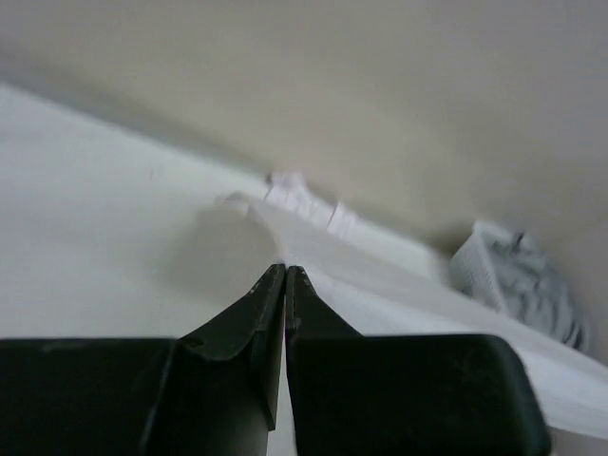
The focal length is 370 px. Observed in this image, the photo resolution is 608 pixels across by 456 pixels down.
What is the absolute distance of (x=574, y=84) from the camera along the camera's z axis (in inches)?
20.30

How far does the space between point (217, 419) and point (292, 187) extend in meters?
0.63

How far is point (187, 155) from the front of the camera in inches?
23.33

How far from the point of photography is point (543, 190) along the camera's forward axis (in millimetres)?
699

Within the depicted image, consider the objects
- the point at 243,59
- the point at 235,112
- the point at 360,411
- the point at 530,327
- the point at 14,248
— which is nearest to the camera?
the point at 360,411

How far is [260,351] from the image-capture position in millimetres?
74

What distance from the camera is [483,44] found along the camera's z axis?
18.57 inches

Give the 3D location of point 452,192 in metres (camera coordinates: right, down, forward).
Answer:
(0.298, -0.078, 0.707)

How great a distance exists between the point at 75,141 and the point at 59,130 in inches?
0.93

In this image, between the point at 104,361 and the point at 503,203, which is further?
the point at 503,203

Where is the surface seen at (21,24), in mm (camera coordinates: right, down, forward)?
(-346, -263, 462)

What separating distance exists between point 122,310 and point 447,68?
0.52 metres

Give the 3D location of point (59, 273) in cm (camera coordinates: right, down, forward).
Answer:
(-26.4, 4.4, 40.7)

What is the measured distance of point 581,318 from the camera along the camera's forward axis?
74.2cm

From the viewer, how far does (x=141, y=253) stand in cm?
46.8

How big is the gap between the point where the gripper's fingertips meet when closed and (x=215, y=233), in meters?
0.41

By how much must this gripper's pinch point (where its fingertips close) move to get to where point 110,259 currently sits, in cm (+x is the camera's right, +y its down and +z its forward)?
(-22.0, 1.5, 29.4)

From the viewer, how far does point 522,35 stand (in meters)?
0.46

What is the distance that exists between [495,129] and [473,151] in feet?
0.16

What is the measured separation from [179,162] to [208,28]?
0.20m

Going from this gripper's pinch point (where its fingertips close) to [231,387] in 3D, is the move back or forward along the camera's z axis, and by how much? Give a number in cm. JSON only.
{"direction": "back", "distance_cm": 10.0}

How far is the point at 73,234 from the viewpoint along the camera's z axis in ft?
1.43

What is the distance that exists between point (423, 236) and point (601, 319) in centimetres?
38.1

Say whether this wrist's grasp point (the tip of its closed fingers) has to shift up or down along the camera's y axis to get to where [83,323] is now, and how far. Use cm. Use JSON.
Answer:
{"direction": "down", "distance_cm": 8.0}

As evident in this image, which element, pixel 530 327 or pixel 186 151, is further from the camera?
pixel 530 327

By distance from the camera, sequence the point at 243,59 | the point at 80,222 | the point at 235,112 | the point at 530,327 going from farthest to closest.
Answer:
the point at 530,327 → the point at 235,112 → the point at 243,59 → the point at 80,222

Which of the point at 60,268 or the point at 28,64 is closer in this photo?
the point at 60,268
